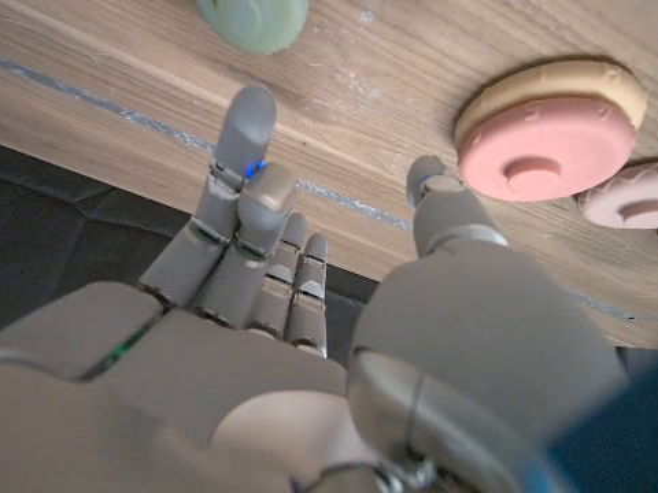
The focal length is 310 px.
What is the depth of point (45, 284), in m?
0.474
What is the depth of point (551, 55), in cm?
16.1
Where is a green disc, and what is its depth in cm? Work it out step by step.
Location: (254, 21)
Endpoints: (211, 27), (302, 27)
Size in pixels = 302 - 211 = 91 px
Real size ≈ 5.0 cm
Depth = focal length * real size / size in pixels = 310 * 5.0 / 91 = 17.0 cm
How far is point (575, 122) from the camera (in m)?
0.157
